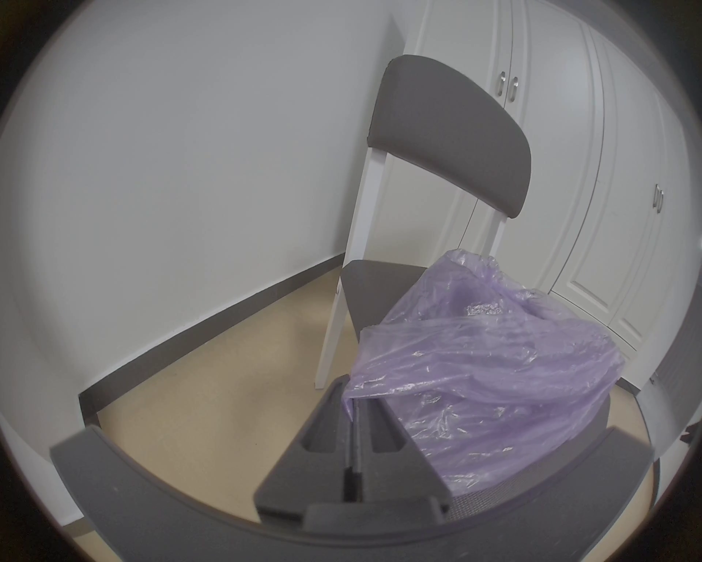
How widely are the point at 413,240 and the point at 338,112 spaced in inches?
25.13

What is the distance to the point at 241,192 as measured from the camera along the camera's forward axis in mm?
478

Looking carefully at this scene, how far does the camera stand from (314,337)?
70.2cm

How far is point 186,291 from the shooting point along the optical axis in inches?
17.07

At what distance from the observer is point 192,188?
13.72 inches

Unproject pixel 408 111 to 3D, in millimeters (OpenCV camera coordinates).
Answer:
(80, -235, 200)

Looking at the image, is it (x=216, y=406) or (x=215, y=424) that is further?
(x=216, y=406)

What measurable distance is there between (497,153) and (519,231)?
388 millimetres

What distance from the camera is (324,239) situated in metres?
0.97

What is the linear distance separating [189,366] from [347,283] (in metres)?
0.60

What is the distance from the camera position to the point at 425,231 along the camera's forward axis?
658mm

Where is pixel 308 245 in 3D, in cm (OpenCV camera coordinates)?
(-20.1, -17.1, 87.4)

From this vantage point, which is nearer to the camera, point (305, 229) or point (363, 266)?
point (363, 266)

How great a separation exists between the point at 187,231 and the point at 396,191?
2.227 ft

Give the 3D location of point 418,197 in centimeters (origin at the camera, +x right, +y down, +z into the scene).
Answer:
(24.5, -30.2, 62.5)

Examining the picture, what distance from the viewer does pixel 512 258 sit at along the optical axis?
1.752ft

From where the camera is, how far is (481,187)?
284 millimetres

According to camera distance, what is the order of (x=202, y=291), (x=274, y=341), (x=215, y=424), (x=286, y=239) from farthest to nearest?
1. (x=286, y=239)
2. (x=274, y=341)
3. (x=202, y=291)
4. (x=215, y=424)

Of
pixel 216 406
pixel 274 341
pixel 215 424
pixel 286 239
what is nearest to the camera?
pixel 215 424

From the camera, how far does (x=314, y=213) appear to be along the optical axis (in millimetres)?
820

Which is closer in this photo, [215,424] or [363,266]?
[363,266]

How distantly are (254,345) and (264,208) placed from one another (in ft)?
1.54

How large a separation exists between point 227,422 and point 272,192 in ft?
2.29
